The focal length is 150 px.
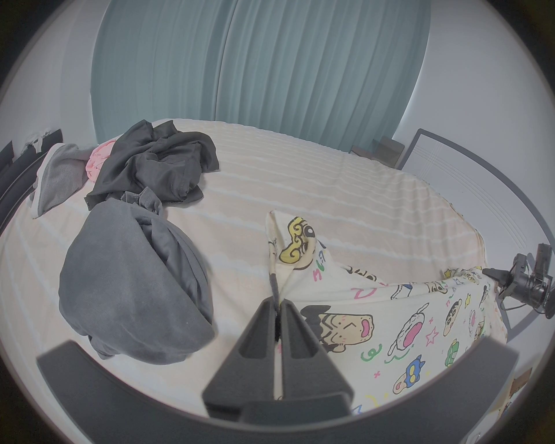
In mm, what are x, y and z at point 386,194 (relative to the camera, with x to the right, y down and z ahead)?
(443, -113, 521)

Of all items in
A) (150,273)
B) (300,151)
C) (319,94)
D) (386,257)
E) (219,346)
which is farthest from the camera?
(319,94)

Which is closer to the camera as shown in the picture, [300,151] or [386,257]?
[386,257]

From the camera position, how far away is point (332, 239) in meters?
0.255

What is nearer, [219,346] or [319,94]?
[219,346]

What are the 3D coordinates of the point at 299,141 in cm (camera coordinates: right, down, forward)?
(13.3, -49.4, 84.7)

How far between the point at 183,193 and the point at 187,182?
20 mm

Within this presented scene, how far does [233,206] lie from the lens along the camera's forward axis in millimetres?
264

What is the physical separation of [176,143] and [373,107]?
5.310 ft

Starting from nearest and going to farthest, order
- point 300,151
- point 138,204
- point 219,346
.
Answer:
point 219,346 < point 138,204 < point 300,151

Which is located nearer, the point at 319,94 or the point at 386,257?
the point at 386,257

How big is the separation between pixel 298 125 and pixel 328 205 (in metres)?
1.174

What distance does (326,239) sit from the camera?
252mm

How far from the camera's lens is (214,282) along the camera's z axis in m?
0.156

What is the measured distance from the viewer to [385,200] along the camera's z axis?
467 mm

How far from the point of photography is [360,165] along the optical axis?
766mm

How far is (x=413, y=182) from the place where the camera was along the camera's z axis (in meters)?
0.581

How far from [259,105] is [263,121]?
0.144 metres

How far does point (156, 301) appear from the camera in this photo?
8.2cm

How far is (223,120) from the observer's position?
1124mm

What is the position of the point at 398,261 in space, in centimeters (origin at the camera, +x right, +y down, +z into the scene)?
(24.8, 8.0, 24.9)

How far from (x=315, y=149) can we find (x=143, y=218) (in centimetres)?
85.1

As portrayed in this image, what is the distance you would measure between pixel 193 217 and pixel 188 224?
0.058 ft
